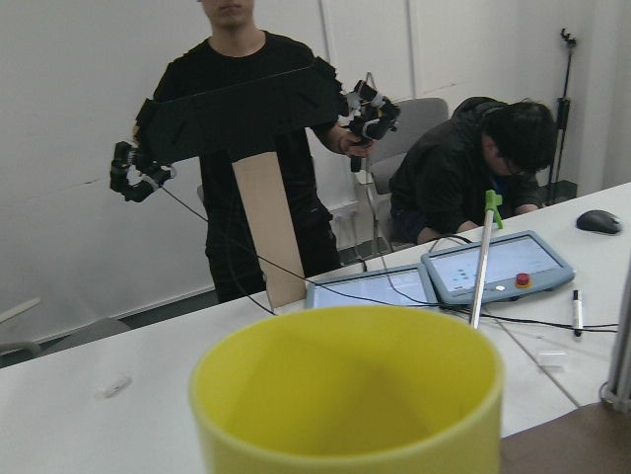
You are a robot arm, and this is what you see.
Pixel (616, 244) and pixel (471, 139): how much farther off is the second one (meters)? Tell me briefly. It's 0.41 metres deeper.
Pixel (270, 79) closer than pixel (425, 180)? Yes
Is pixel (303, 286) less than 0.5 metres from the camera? No
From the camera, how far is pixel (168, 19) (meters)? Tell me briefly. Around 1.91 metres.
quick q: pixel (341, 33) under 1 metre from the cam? No
